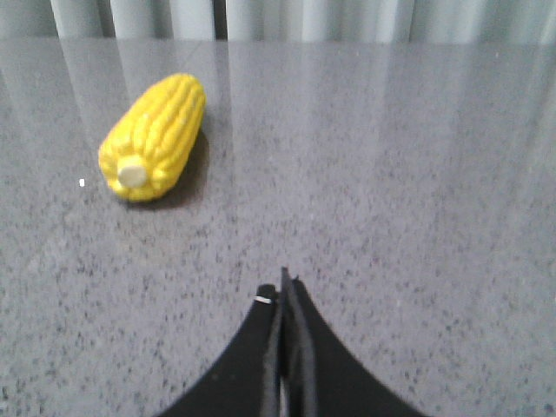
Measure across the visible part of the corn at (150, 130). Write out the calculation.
Physical size ≈ 5.2 cm
Edges: (128, 111), (187, 163)
Size in the image = √((187 - 128)² + (163 - 111)²) = 79 px
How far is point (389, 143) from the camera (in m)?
0.346
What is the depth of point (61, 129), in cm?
36.8
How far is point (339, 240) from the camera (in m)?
0.239
